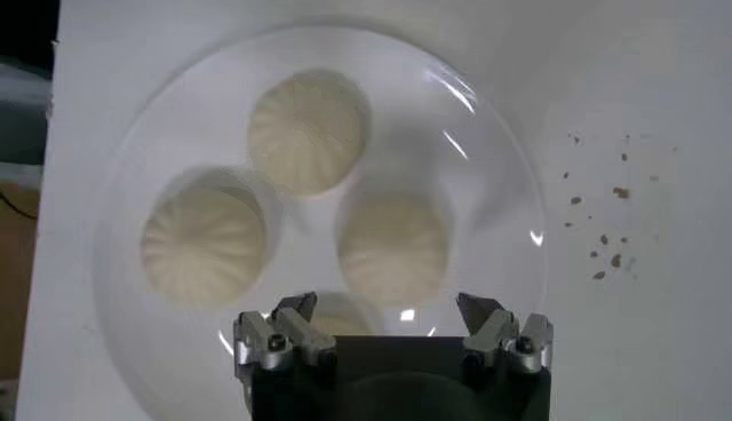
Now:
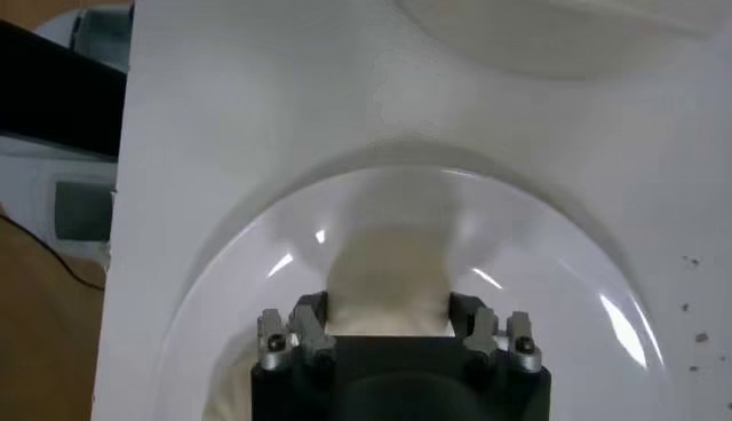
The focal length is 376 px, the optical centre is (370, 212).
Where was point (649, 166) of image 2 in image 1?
[546, 56]
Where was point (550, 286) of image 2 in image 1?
[456, 148]
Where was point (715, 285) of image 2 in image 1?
[590, 159]
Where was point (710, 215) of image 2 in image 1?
[592, 101]
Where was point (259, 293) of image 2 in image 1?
[197, 142]
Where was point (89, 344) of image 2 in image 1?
[29, 281]
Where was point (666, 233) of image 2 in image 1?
[556, 114]
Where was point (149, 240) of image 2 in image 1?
[90, 94]
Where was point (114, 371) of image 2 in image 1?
[56, 214]
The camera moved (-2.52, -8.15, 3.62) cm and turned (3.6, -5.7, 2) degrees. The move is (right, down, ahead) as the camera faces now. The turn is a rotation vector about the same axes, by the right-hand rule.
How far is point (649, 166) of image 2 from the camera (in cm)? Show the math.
Same point in image 1: (546, 56)
Lens distortion: small
Without the rotation = (546, 56) rotated by (-3.6, 5.7, -2) degrees = (583, 69)
Disparity in y = 69 − 166 = -97 px
Pixels from centre = 69 − 212 = -143 px
Depth = (focal length × move down − pixels from centre × move ahead) ÷ disparity = (376 × (-8.15) − (-143) × 3.62) ÷ (-97) = (-3064.4 − (-517.66)) ÷ (-97) = -2546.74 ÷ (-97) = 26.3 cm
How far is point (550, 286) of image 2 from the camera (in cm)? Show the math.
Same point in image 1: (456, 148)
Lens distortion: small
Without the rotation = (456, 148) rotated by (-3.6, 5.7, -2) degrees = (493, 167)
Disparity in y = 167 − 286 = -119 px
Pixels from centre = 167 − 212 = -45 px
Depth = (focal length × move down − pixels from centre × move ahead) ÷ disparity = (376 × (-8.15) − (-45) × 3.62) ÷ (-119) = (-3064.4 − (-162.9)) ÷ (-119) = -2901.5 ÷ (-119) = 24.4 cm
